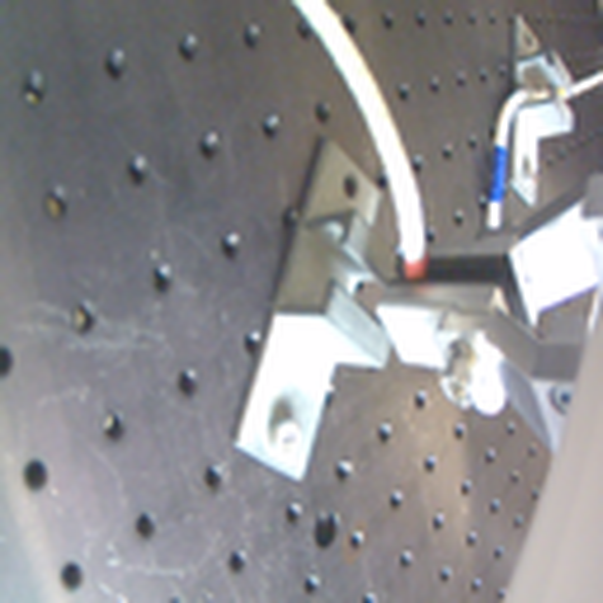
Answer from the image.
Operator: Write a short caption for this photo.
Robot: Metal brackets on a perforated plate
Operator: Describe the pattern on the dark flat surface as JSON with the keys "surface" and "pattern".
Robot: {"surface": "dark flat plate", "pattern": "regular grid of round holes"}
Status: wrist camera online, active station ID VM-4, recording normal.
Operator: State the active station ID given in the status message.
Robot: The active station ID is VM-4.
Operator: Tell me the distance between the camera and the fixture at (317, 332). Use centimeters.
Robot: about 15cm
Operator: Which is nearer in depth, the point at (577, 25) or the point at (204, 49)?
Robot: the point at (204, 49)
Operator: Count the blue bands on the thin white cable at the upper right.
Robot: One blue band
